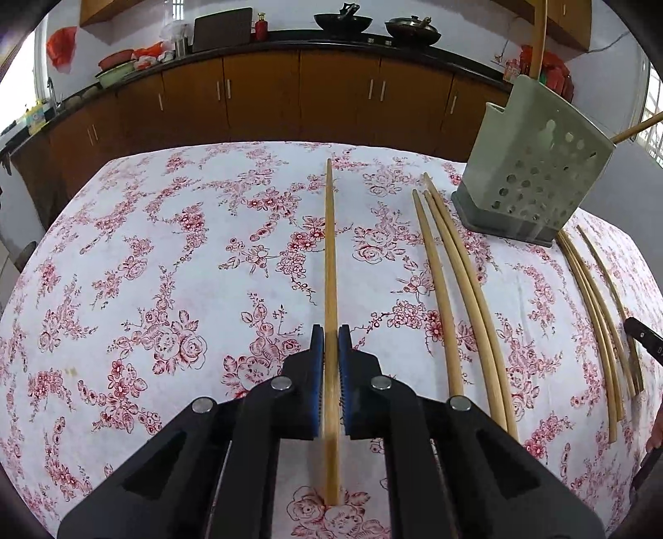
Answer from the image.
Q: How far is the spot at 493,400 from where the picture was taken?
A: About 10.6 centimeters
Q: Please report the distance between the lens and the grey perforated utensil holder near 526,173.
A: About 14.9 centimeters
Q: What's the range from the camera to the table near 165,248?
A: About 16.2 centimeters
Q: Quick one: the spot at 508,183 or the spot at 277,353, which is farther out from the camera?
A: The spot at 508,183
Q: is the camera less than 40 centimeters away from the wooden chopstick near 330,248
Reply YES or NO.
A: YES
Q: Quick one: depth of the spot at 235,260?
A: About 16.0 centimeters
